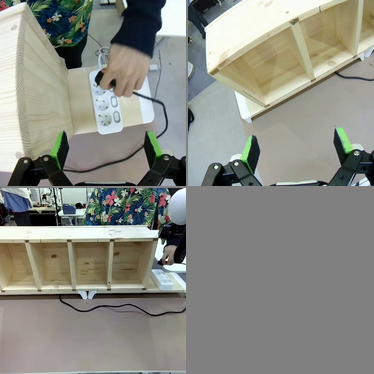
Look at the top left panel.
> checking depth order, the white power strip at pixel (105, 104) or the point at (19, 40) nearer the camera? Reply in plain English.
Comparing the white power strip at pixel (105, 104) with the point at (19, 40), the nearer to the camera is the point at (19, 40).
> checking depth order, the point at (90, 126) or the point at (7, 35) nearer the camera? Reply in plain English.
Comparing the point at (90, 126) with the point at (7, 35), the nearer to the camera is the point at (7, 35).
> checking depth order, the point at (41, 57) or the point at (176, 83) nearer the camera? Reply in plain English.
Comparing the point at (41, 57) with the point at (176, 83), the nearer to the camera is the point at (41, 57).
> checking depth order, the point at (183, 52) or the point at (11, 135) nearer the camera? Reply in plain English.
Comparing the point at (183, 52) with the point at (11, 135), the nearer to the camera is the point at (11, 135).
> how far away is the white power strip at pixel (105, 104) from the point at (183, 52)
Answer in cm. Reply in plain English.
The segment joining the point at (183, 52) and the white power strip at pixel (105, 104) has a length of 159.4 cm.
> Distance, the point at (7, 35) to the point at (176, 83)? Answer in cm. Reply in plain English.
The straight-line distance between the point at (7, 35) and the point at (176, 83) is 160.4 cm.
